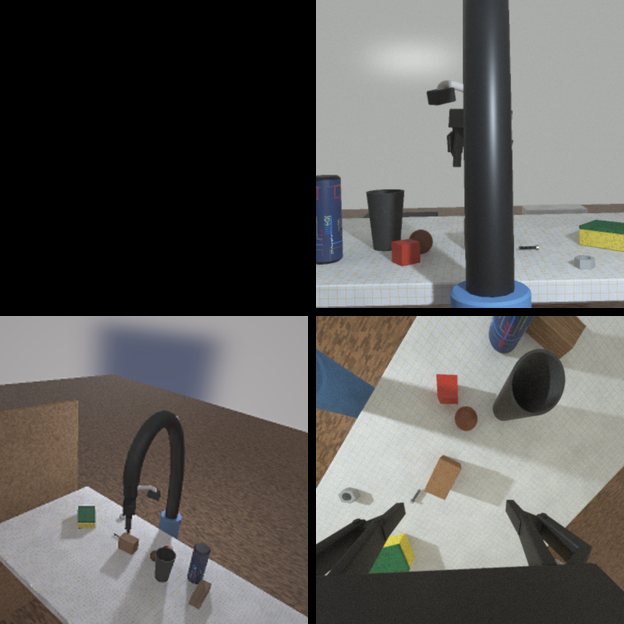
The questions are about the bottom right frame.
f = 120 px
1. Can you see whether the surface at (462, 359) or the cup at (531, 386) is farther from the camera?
the surface at (462, 359)
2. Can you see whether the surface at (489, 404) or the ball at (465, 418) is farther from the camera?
the surface at (489, 404)
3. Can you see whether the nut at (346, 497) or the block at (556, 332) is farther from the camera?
the nut
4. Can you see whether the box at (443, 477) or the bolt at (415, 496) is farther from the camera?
the bolt
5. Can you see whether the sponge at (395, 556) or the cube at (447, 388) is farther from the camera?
the sponge
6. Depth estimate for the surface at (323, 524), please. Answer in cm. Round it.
25 centimeters
